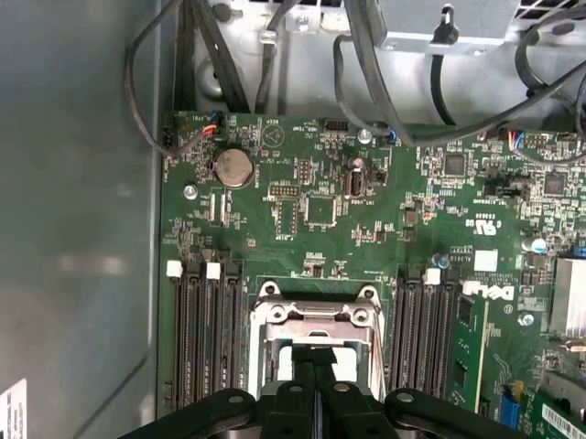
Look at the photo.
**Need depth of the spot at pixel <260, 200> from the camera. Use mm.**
204 mm.

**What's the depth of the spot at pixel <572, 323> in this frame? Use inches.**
7.8 in.

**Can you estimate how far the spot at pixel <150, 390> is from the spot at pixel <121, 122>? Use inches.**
5.8 in.

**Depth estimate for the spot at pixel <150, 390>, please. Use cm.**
20.5 cm.

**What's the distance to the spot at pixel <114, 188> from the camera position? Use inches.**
6.1 in.

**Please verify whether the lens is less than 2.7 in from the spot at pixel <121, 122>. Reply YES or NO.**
NO.

